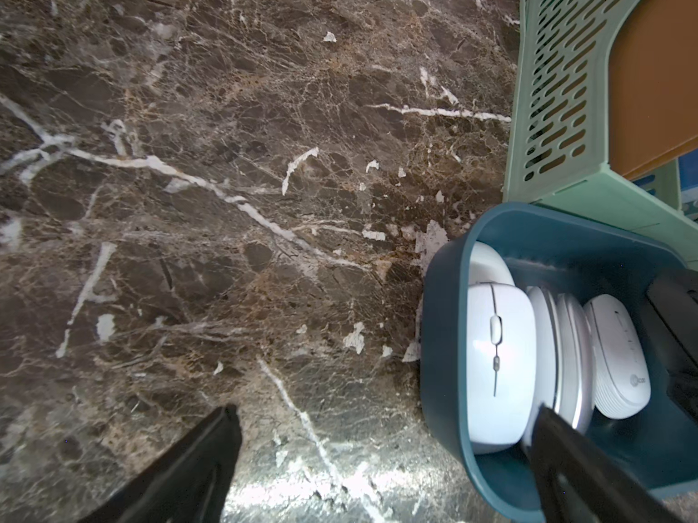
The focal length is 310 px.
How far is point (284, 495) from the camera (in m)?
0.173
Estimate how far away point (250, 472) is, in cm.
16.9
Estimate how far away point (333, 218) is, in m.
0.214
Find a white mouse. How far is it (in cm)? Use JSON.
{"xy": [500, 334], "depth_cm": 18.0}
